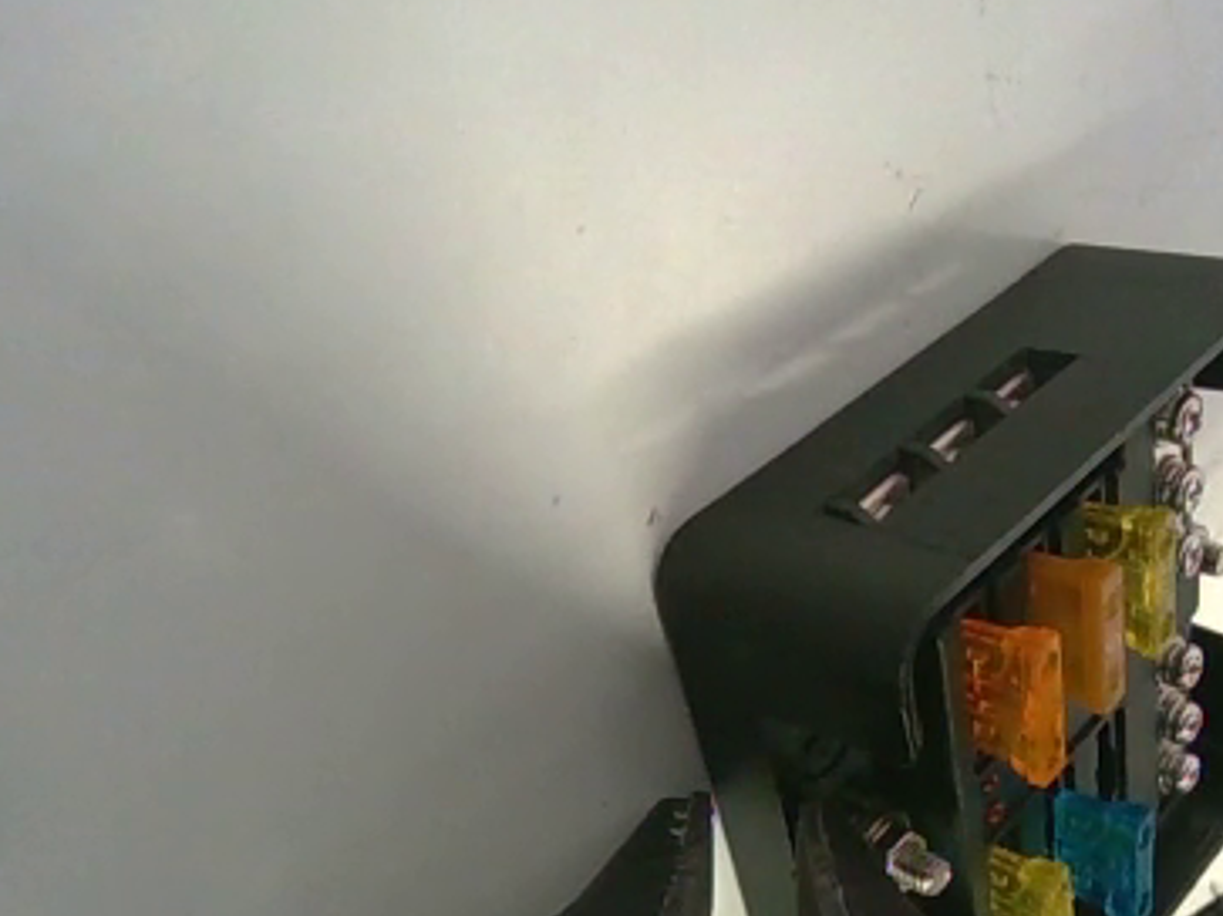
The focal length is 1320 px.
**gripper aperture needed for the blue fuse seen at 1106,840? Tell me briefly.**
1.1 cm or so.

**How far away does the small yellow fuse seen at 1032,890 sit from the point where this was shot? Answer in a sentence.**
It's roughly 16.3 cm from the lens.

**From this vantage point, how far off is the blue fuse seen at 1106,840? Answer in a sentence.**
The depth is 17.0 cm.

